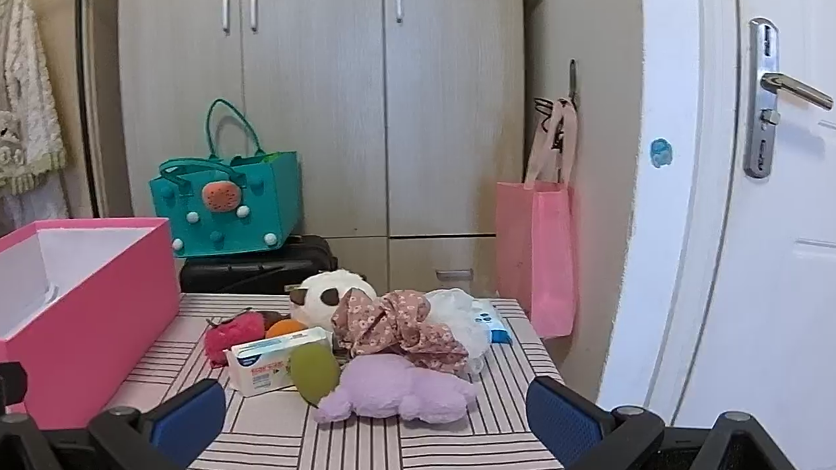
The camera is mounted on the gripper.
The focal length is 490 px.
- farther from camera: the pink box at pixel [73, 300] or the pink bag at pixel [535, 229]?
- That would be the pink bag.
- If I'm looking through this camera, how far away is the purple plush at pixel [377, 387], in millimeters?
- I'd estimate 358 mm.
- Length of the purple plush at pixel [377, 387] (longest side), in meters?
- I'd put the purple plush at pixel [377, 387] at 0.105 m.
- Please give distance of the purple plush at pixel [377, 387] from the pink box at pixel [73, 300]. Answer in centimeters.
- ~24.3 cm
